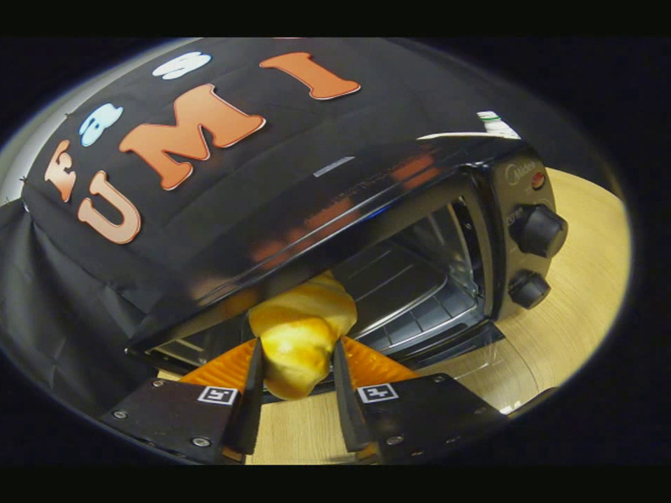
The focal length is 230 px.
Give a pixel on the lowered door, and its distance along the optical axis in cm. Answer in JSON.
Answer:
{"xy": [453, 342], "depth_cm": 18.2}

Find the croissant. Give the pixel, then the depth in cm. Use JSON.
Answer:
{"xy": [301, 334], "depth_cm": 11.8}

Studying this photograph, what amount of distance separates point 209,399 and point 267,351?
6.1 cm

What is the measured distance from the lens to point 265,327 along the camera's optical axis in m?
0.124

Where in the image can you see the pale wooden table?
[572,293]

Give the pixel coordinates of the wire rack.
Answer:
(425,316)

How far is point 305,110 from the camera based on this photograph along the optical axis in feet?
1.643

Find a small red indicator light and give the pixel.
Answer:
(537, 179)

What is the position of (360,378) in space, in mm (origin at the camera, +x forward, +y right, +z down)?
(87, 14, 64)

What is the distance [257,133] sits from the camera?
1.674 feet

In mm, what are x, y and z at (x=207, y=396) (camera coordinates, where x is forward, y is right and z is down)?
(57, -44, 60)

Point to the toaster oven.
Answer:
(334,202)

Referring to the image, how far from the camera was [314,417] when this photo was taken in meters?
0.194

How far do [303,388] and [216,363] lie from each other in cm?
5.5

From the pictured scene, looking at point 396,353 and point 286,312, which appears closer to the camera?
point 286,312

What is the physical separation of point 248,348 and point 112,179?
33.23 inches

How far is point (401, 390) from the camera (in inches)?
2.71

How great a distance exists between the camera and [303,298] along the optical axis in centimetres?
13.4

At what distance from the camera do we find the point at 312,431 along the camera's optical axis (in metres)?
0.176

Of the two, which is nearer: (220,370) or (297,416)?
(220,370)

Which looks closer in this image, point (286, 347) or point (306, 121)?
point (286, 347)

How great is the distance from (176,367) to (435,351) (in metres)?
0.269

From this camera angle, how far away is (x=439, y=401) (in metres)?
0.059
